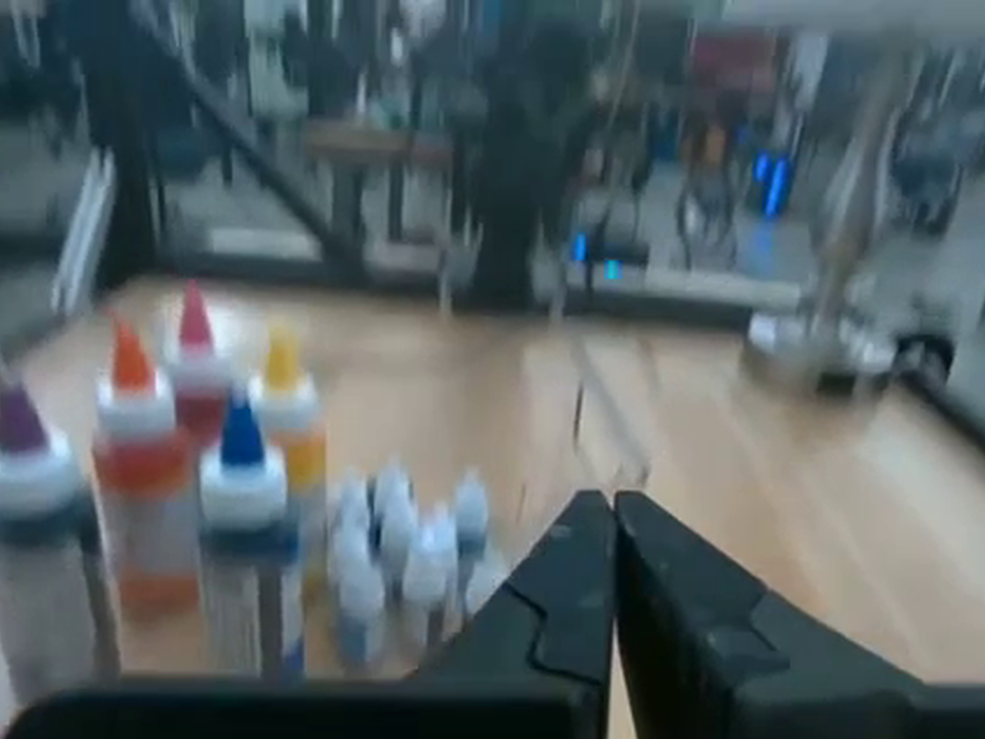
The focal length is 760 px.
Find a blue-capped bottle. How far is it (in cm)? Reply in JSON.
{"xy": [247, 535], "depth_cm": 24.2}
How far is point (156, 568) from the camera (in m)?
0.299
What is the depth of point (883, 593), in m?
0.382
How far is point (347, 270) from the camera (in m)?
0.742
